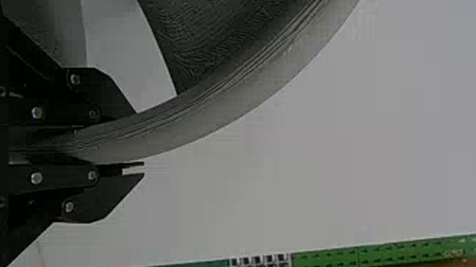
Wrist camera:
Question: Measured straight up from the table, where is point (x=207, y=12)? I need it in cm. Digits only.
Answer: 16.9

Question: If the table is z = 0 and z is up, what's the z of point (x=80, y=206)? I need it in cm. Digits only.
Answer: 19.4

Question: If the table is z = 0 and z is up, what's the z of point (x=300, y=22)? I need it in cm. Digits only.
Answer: 19.6

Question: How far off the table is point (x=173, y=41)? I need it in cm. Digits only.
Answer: 17.0

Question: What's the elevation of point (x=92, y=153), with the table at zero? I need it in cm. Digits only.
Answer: 19.4

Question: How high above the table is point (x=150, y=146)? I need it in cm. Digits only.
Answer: 19.3

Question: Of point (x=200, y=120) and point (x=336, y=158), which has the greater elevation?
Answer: point (x=200, y=120)

